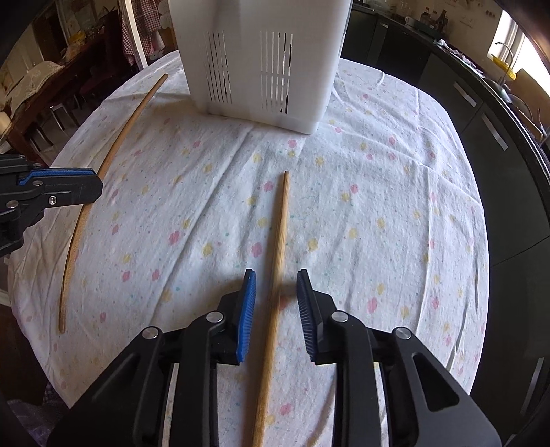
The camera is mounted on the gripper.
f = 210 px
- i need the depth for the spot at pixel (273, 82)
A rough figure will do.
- 14 cm
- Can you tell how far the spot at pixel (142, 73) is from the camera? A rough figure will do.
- 27 cm
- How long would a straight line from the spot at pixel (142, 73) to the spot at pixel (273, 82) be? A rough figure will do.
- 34 cm
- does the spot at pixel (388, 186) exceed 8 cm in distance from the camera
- yes
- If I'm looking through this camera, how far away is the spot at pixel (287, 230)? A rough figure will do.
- 14 cm
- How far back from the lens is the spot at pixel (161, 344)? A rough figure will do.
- 6 cm
